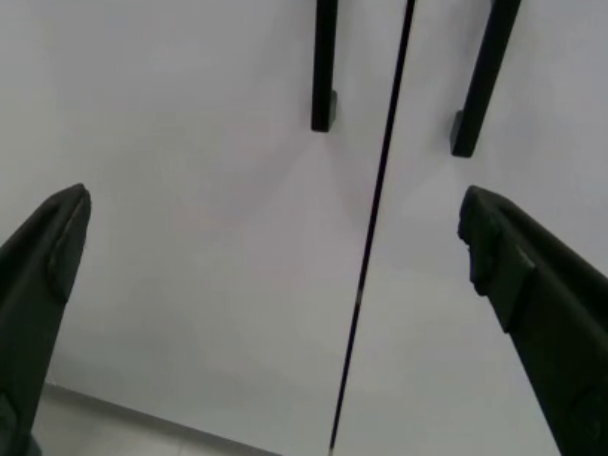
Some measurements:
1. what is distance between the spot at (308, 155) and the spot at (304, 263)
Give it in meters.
approx. 0.102 meters
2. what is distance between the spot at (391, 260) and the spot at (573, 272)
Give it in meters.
approx. 0.276 meters
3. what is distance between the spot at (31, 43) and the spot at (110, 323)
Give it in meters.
approx. 0.313 meters
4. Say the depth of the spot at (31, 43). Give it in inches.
approx. 12.3 inches
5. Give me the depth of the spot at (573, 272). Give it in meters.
approx. 0.099 meters
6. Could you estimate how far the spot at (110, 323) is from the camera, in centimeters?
approx. 51.7 centimeters
